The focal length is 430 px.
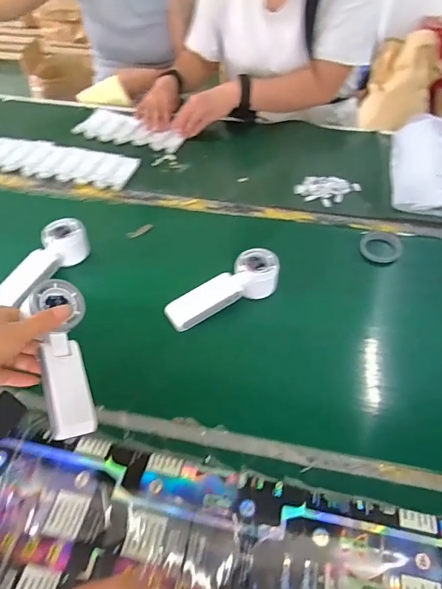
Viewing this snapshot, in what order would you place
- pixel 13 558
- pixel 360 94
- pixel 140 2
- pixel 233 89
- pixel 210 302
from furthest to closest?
1. pixel 360 94
2. pixel 140 2
3. pixel 233 89
4. pixel 210 302
5. pixel 13 558

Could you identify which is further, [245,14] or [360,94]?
[360,94]

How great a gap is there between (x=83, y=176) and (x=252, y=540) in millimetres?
667

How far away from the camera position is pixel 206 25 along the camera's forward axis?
103.2 cm

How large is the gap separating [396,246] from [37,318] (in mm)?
538

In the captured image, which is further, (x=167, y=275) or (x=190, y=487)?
(x=167, y=275)

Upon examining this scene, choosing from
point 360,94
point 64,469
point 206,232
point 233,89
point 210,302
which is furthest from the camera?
point 360,94

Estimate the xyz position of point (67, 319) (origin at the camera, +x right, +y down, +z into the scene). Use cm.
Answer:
(-16.6, 2.7, 46.4)

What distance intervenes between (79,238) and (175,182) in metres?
0.24

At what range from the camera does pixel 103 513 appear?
0.42 metres

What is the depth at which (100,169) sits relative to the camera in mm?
826

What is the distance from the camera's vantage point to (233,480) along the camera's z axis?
17.35 inches

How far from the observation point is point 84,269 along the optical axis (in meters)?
0.71

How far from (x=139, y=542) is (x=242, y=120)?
0.83 m

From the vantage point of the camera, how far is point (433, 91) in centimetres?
225.7

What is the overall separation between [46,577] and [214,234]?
1.812ft

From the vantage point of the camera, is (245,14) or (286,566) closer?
(286,566)

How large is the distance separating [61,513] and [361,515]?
0.966ft

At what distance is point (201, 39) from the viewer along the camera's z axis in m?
1.06

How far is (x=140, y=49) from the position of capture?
1.21 metres

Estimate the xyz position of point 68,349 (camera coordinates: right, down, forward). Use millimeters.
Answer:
(-168, 61, 474)

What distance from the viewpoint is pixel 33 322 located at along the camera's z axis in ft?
1.43

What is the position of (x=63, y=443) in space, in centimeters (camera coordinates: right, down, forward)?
(-17.1, 16.2, 46.5)
